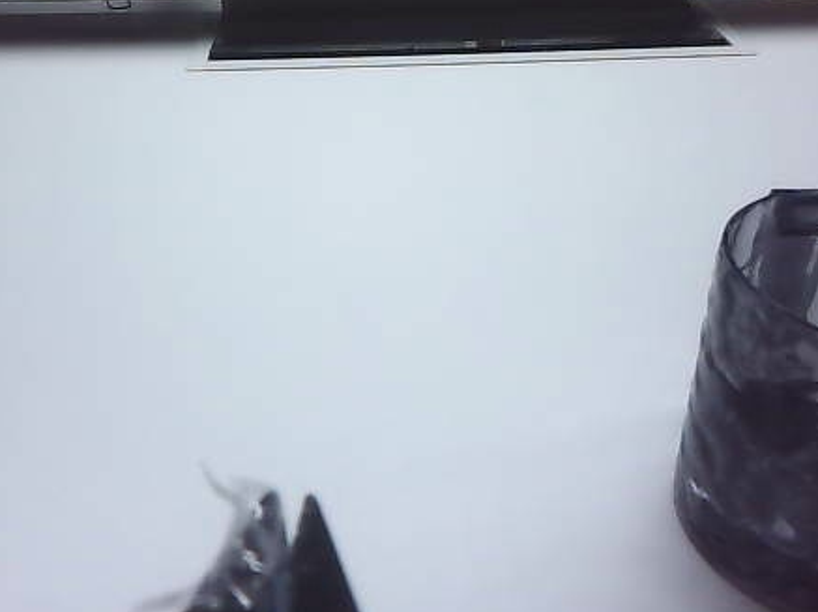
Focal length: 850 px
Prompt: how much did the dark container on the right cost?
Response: Can't tell from the photo.

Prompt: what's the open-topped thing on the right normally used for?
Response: It looks like a cup or glass, normally used for holding drinks.

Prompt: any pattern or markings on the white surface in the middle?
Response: No, it looks plain and smooth with no visible pattern.

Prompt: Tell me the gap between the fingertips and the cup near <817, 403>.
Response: 0.162 meters

